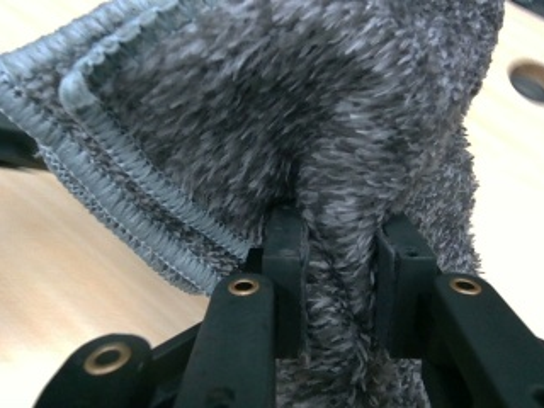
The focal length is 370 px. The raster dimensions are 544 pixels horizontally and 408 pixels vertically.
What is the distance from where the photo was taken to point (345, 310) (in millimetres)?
87

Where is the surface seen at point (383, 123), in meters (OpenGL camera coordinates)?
(0.025, 0.018, -0.080)

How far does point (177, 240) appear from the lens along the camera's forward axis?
8.3 cm

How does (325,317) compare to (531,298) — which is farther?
(531,298)

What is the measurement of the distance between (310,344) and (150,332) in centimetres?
14.3

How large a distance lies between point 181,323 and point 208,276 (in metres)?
0.13

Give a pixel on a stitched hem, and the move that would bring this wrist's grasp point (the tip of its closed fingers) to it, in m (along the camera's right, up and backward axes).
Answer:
(104, 179), offset (-0.051, 0.011, 0.037)

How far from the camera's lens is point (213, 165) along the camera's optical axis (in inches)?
3.25

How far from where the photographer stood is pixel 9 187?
23.9cm

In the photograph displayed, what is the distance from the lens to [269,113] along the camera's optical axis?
80 millimetres

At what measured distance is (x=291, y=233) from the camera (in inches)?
3.21

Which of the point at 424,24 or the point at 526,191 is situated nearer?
the point at 424,24

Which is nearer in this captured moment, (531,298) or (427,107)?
(427,107)

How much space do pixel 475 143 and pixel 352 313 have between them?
23.0 centimetres

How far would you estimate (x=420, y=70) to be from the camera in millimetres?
78

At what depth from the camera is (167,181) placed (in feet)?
0.26

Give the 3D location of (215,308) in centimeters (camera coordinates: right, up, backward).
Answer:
(-1.0, -1.8, -6.4)

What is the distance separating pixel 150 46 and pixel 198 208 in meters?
0.03
